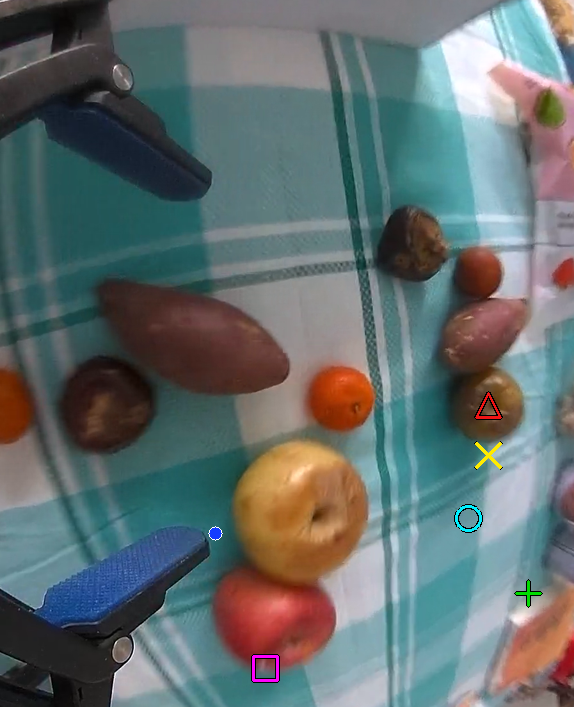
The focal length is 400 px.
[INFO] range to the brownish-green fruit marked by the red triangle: 20.9cm
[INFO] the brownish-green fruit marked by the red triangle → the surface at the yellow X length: 7.8cm
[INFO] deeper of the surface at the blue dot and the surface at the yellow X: the surface at the yellow X
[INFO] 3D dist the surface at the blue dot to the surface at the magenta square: 8.1cm
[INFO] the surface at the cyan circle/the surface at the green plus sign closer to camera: the surface at the cyan circle
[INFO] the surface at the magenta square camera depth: 15.9cm
